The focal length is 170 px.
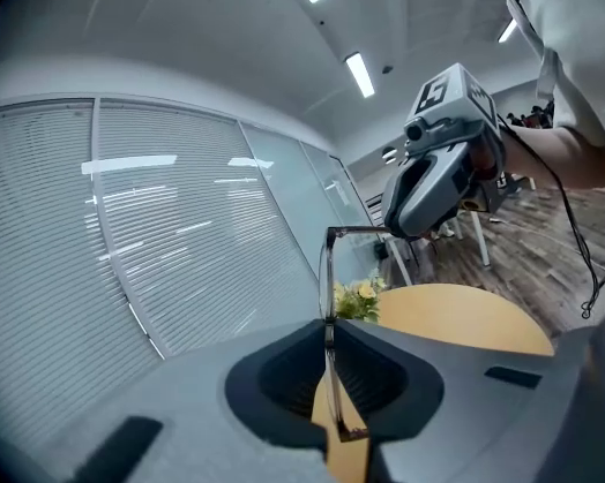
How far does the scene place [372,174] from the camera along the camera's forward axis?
5039 mm

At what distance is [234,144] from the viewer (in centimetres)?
125.8

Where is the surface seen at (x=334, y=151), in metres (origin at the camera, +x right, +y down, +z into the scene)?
(0.666, -1.995, 3.523)

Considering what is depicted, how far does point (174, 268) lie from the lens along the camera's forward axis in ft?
2.28

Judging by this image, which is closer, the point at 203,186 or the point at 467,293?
the point at 467,293

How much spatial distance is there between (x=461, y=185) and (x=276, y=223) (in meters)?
1.26

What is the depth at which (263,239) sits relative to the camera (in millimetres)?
1164

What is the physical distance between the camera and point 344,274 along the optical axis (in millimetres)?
1809

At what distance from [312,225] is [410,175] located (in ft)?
5.03

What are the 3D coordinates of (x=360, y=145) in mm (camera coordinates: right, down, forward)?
(1295, -2213, 3523)

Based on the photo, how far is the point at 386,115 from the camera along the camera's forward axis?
300.5 cm

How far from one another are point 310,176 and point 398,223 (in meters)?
2.12

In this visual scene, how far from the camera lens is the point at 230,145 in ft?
3.98

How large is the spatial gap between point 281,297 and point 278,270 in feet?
0.60

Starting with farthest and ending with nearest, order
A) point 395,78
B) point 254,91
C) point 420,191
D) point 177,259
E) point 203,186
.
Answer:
point 395,78, point 254,91, point 203,186, point 177,259, point 420,191

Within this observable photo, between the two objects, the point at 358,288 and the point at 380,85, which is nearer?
the point at 358,288

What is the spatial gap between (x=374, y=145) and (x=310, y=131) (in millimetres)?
1652

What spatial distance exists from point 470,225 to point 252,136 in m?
3.29

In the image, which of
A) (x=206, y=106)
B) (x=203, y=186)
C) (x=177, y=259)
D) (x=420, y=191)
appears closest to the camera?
(x=420, y=191)

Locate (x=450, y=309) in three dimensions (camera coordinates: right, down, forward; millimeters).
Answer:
(515, 250, 465)

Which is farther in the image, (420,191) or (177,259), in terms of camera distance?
(177,259)

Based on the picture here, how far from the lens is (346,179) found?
3524 millimetres

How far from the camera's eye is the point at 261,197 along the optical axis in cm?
129.4
